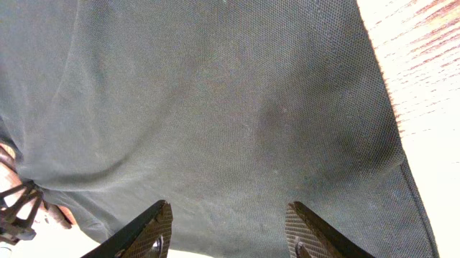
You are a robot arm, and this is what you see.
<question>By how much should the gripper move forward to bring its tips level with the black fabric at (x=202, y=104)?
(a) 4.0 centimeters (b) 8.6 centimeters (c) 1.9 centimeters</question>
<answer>(b) 8.6 centimeters</answer>
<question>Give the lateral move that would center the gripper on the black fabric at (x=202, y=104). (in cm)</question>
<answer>1.9 centimeters to the left.</answer>
